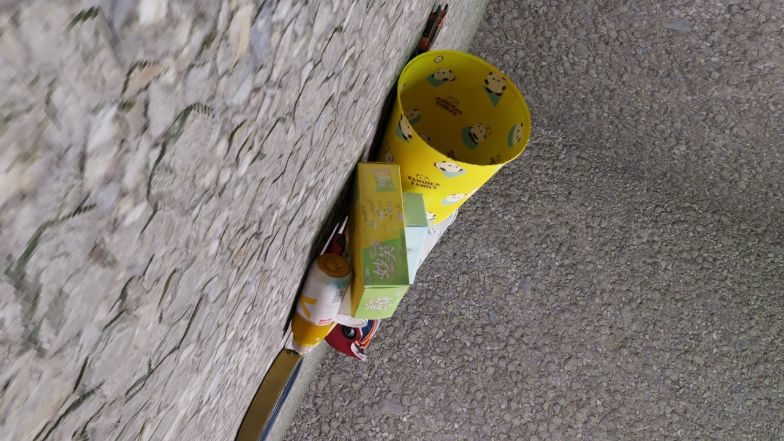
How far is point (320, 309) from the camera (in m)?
0.877
